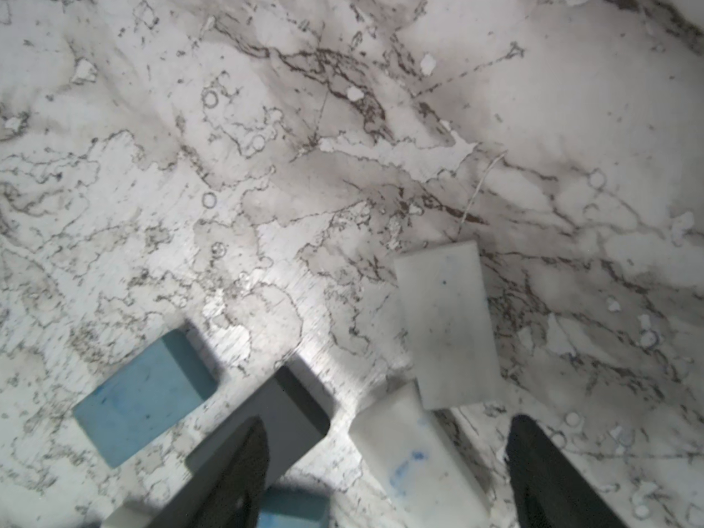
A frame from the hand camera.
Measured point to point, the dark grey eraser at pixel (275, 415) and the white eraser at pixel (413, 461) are 4.7 cm apart.
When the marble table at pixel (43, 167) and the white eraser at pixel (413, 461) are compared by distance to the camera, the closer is the white eraser.
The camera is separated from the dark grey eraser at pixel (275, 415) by 13.2 cm.
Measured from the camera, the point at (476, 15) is 10.5 cm away.
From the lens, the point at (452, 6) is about 10.6 cm away.
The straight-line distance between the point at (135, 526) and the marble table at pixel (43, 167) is 12.6 cm.
